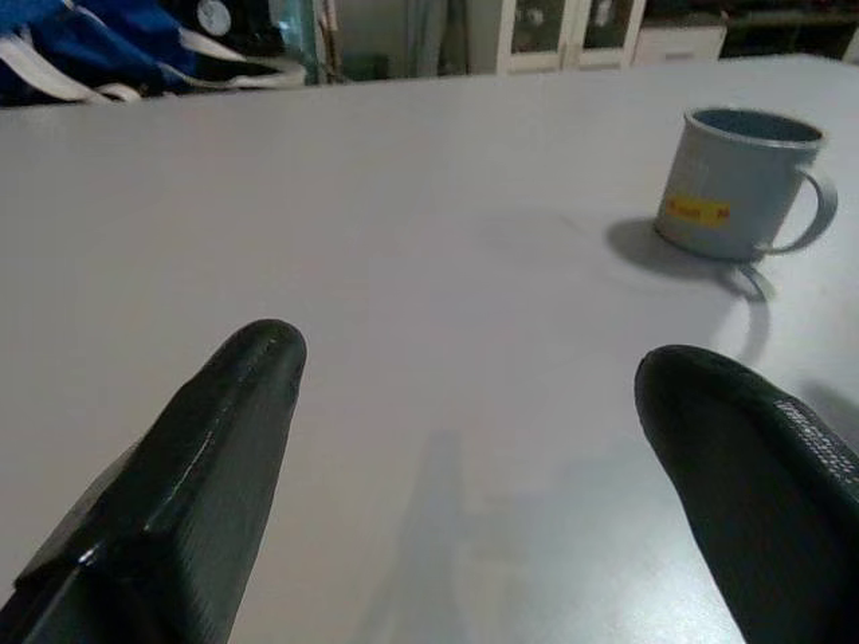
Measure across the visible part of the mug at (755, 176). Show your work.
Physical size ≈ 10.4 cm
Edge pixels: (732, 262), (773, 113)
Size in pixels = √((773 − 732)² + (262 − 113)²) = 155 px
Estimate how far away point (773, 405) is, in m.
0.073
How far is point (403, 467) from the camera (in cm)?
21.3
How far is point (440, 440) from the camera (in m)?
0.225
